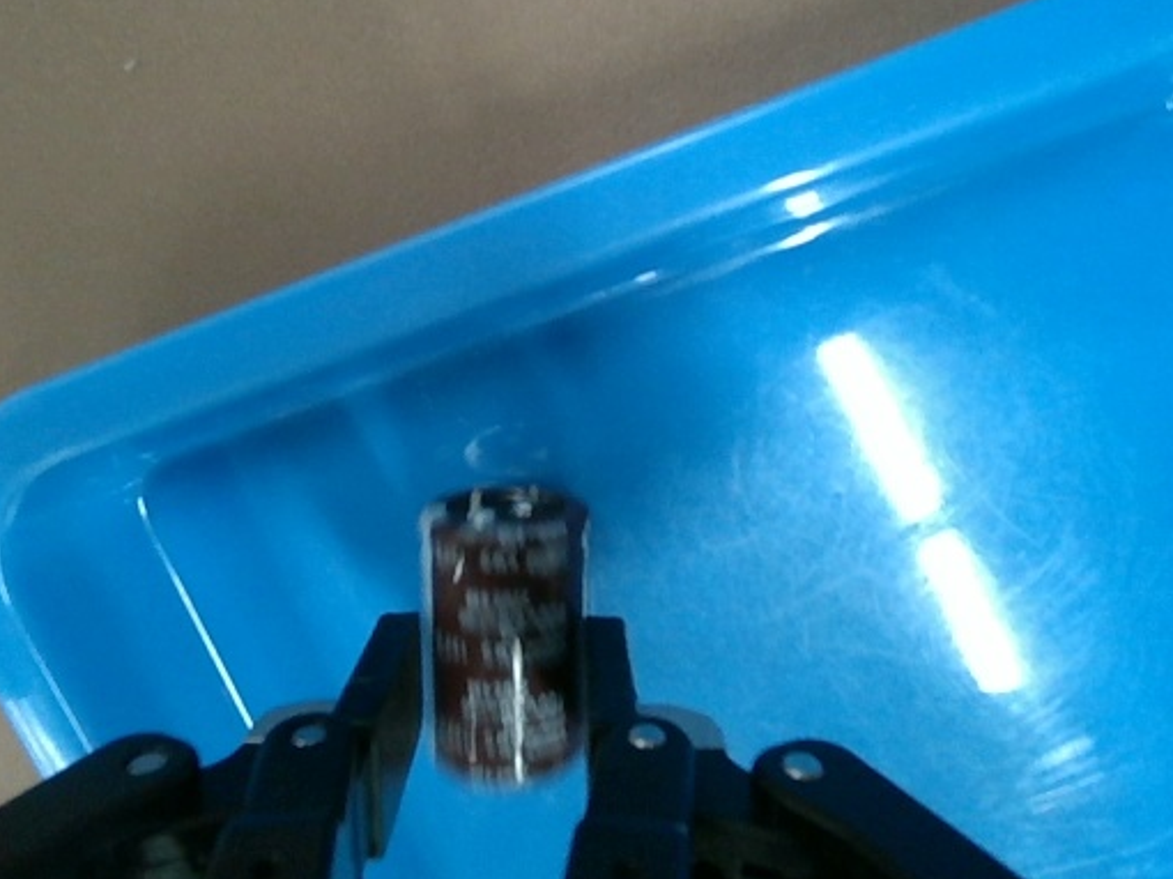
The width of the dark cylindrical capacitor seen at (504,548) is 0.024 metres.
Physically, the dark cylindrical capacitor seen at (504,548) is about 0.045 metres in length.
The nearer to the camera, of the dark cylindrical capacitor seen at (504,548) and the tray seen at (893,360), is the dark cylindrical capacitor.
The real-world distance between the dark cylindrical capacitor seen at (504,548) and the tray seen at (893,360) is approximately 0.079 metres.
